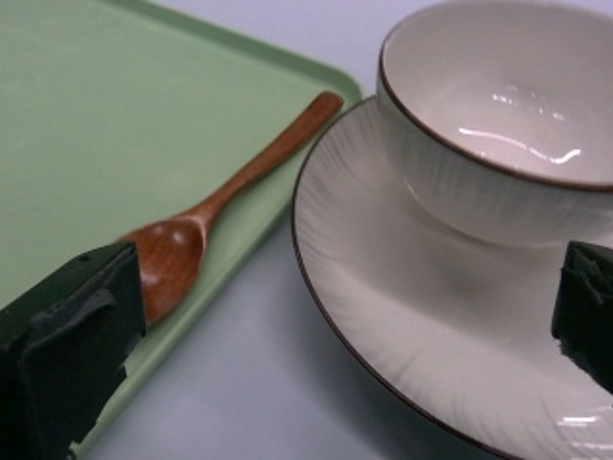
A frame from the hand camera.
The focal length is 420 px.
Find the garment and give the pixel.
not in view
